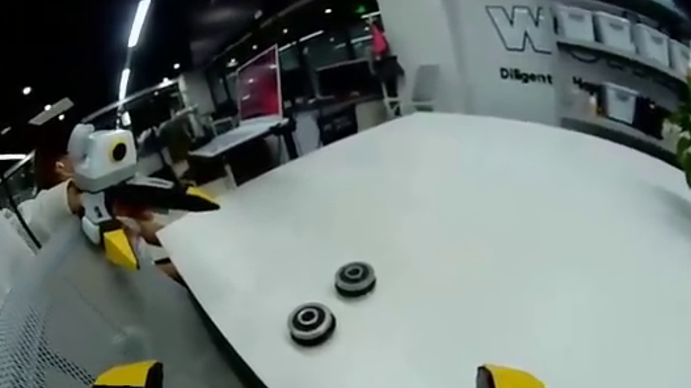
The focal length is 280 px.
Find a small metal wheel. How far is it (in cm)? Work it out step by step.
Location: (310, 323)
Opposite edges: (289, 324), (335, 324)
Size in the image = 335 − 289 = 46 px
Actual size ≈ 4.2 cm
Distance from the camera = focal length × actual size / size in the image = 280 × 4.2 / 46 = 25.6 cm
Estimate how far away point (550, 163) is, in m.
0.47
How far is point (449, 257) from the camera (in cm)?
30.2
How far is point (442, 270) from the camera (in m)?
0.29
